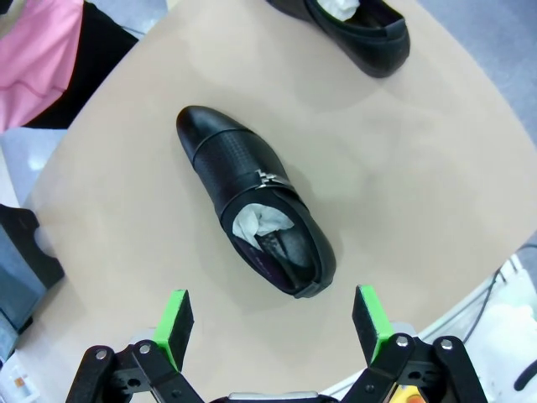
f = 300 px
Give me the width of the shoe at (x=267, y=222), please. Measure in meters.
Looks like 0.081 meters.
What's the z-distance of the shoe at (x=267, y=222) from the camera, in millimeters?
The depth is 301 millimeters.
